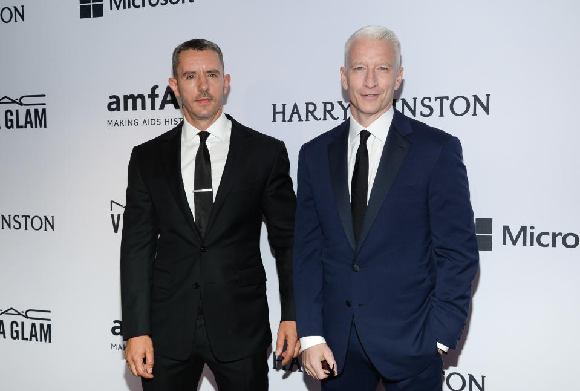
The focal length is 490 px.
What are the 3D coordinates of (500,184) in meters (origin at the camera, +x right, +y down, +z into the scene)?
(1.12, -0.06, 2.59)

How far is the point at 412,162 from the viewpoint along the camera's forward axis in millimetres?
1845

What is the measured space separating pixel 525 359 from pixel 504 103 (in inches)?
53.9

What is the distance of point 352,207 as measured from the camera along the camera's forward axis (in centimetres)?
191

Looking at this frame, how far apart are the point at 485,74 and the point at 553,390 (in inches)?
67.4

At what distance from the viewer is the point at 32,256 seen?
353 cm

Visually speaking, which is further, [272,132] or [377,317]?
[272,132]

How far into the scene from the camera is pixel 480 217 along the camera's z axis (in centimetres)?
264

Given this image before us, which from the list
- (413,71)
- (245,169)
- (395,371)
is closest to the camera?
(395,371)

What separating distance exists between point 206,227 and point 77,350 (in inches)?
80.0

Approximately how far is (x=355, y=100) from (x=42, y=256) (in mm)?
2698

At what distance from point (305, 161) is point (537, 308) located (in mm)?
1521

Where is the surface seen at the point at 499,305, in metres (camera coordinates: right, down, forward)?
(1.14, 0.60, 2.64)

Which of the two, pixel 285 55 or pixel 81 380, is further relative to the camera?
pixel 81 380

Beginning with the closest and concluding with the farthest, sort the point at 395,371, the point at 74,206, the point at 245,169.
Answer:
the point at 395,371, the point at 245,169, the point at 74,206

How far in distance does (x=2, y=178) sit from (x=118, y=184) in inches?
39.3

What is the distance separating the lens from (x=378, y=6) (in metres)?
2.70

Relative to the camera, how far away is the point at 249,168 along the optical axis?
218 centimetres

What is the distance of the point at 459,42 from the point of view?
8.50ft

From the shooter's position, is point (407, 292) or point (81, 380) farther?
point (81, 380)

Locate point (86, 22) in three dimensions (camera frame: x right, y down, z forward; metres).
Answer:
(-1.37, -1.17, 3.28)

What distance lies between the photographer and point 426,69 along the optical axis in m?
2.67

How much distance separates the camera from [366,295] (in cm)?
186
